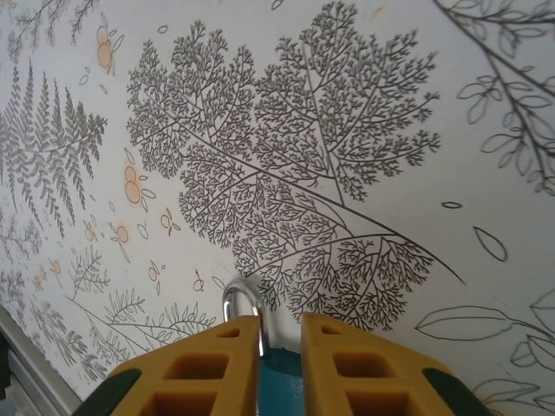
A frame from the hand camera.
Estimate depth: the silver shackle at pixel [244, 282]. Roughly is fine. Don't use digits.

twelve centimetres

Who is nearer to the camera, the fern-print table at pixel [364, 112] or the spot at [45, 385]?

the fern-print table at pixel [364, 112]

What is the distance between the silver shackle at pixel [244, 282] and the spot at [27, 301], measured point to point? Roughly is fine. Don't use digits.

twenty-three centimetres

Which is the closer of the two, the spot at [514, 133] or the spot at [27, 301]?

the spot at [514, 133]

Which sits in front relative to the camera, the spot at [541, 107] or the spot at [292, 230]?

the spot at [541, 107]

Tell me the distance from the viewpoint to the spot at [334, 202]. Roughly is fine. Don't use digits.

nine centimetres

